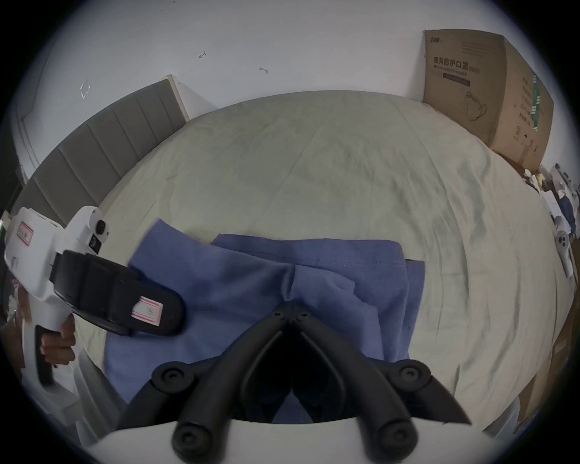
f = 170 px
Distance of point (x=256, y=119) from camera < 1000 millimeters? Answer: yes
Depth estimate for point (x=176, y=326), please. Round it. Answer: Point (x=176, y=326) sits about 11 centimeters away.
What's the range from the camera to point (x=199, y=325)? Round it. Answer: The depth is 11 centimeters.
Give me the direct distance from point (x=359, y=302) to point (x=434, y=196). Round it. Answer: Roughly 17 centimeters.
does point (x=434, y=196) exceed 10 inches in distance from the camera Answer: no
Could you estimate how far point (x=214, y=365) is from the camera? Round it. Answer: Approximately 5 centimeters.
